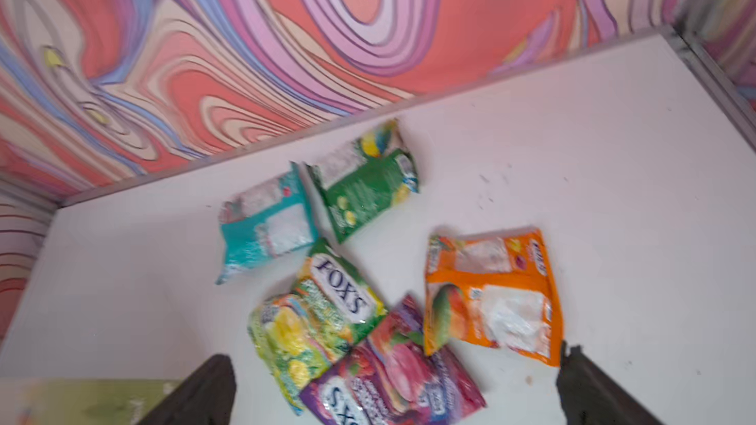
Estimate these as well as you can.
Q1. In a mirrored, selfie-style preview of this shot, which way from the green packet seen at (364, 178) is the orange packet seen at (491, 294): left or right?
A1. left

Q2. Printing this photo line by line beginning at the top, would the orange packet seen at (491, 294) start printing earlier than the purple packet seen at (388, 392)?
A2. yes

Q3. With pixel x growing to the right, is the x of the orange packet seen at (491, 294) minus the x of the green packet seen at (364, 178) positive or negative?
A3. positive

Q4. A scan reads the image's pixels row by row starting from the bottom. Which does it reach first, the green packet seen at (364, 178) or the orange packet seen at (491, 294)?
A4. the orange packet

Q5. A horizontal line sweeps up the photo from the bottom edge. Which of the green packet seen at (364, 178) or the purple packet seen at (388, 392) does it touch first?
A5. the purple packet

Q6. In the horizontal range covered by the purple packet seen at (388, 392) and the teal packet seen at (264, 219), is the teal packet seen at (264, 219) at the right or left end?
A6. left

